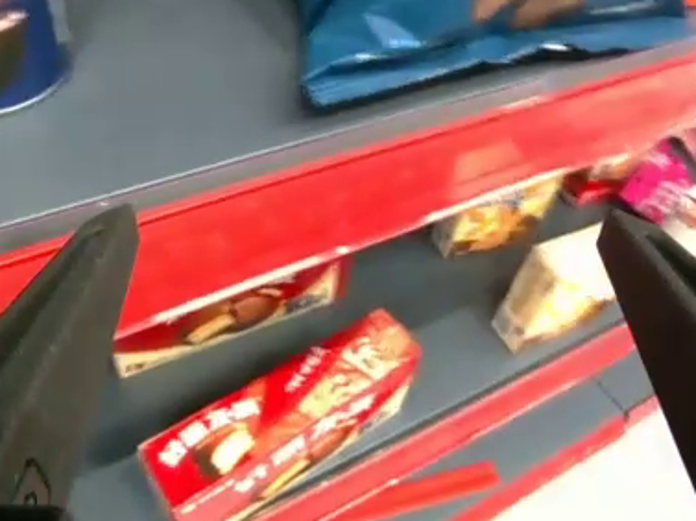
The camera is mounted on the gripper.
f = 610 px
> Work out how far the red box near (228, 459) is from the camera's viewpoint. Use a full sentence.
From the lens, the red box near (228, 459) is about 46.2 centimetres away.
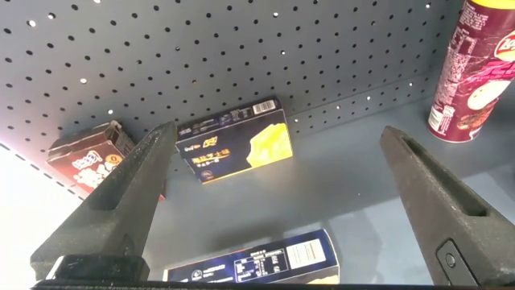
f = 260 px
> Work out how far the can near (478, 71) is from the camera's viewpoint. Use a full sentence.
From the lens, the can near (478, 71) is about 30.7 centimetres away.
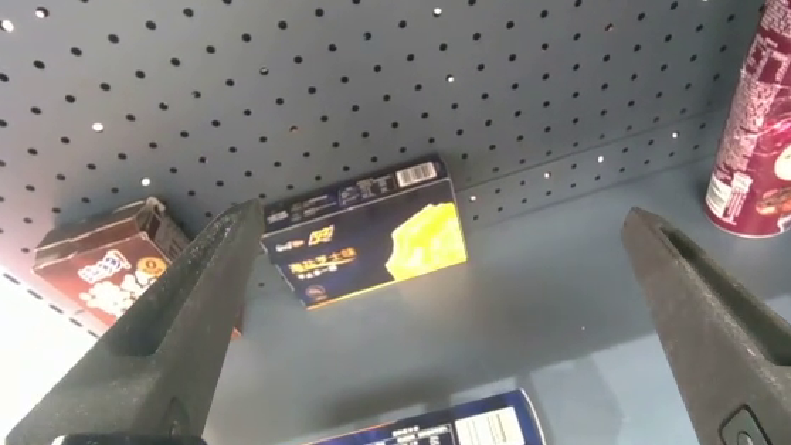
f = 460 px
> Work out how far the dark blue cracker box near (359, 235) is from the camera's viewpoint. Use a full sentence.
From the lens, the dark blue cracker box near (359, 235) is about 39.4 centimetres away.
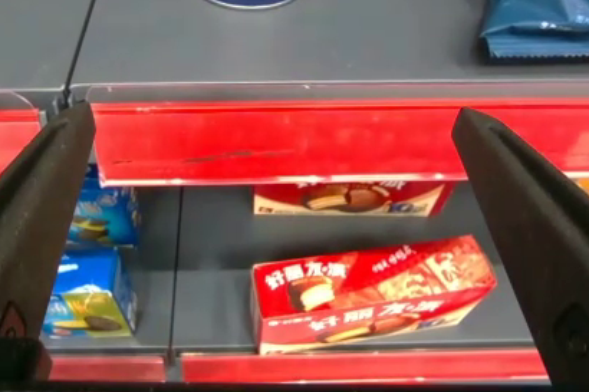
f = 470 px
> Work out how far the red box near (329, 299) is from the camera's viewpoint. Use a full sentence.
From the lens, the red box near (329, 299) is about 46.5 centimetres away.
